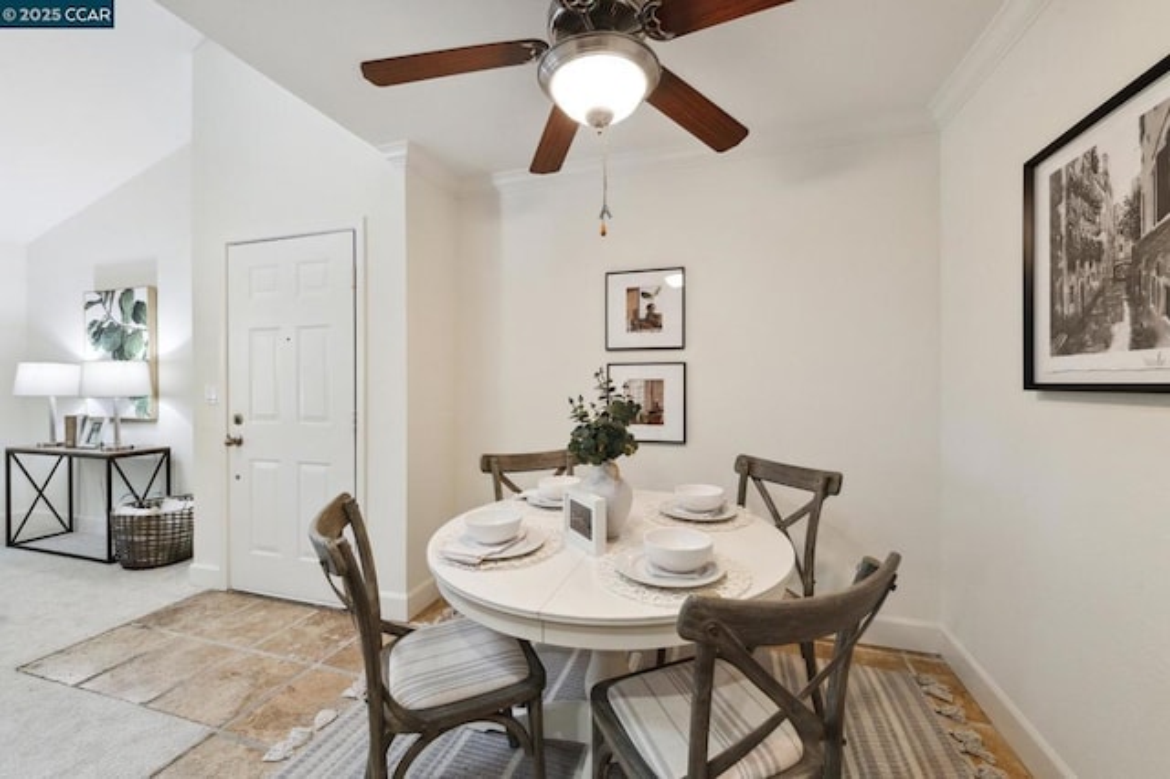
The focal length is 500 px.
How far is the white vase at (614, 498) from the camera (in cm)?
159.2
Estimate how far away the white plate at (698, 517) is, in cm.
180.9
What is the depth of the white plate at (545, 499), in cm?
194.3
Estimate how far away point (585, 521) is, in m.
1.482
